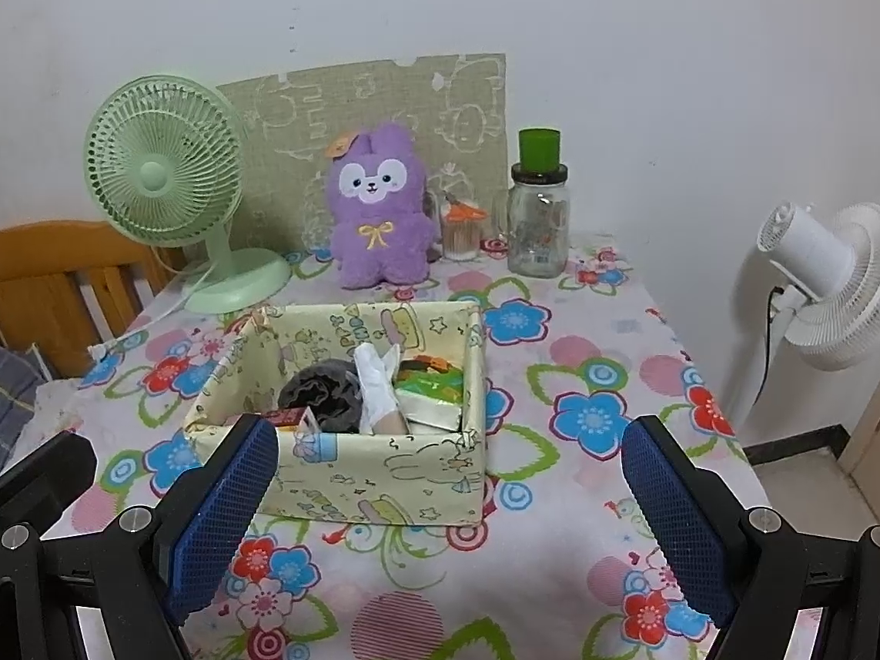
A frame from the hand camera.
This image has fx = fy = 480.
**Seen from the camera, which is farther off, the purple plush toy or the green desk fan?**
The purple plush toy

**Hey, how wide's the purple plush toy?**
12.5 cm

